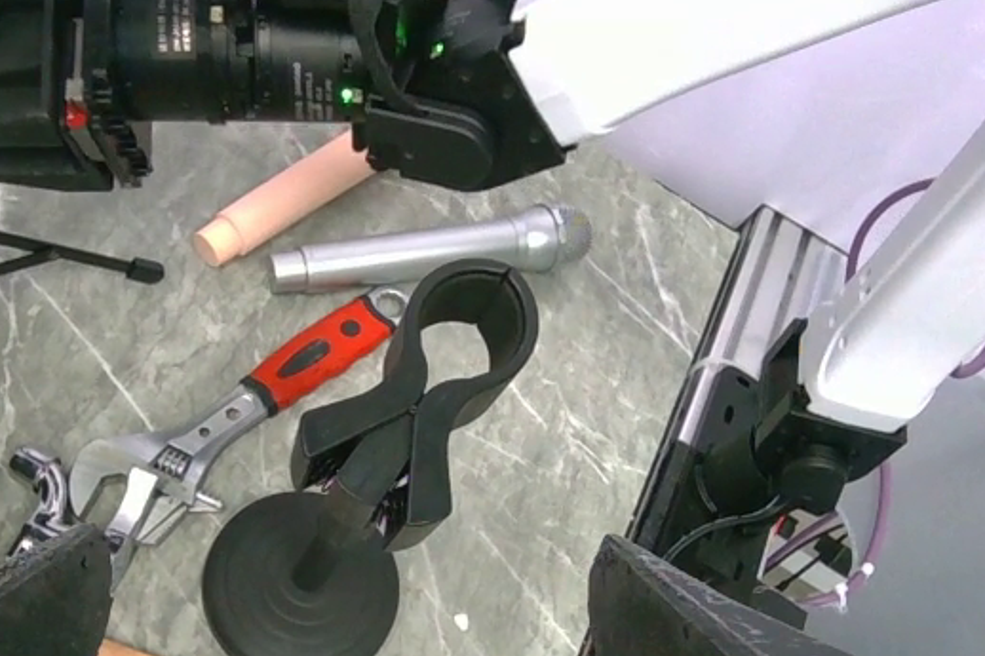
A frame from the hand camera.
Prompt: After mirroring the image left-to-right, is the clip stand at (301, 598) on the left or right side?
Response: right

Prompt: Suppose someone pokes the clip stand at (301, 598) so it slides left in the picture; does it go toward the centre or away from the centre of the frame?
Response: away from the centre

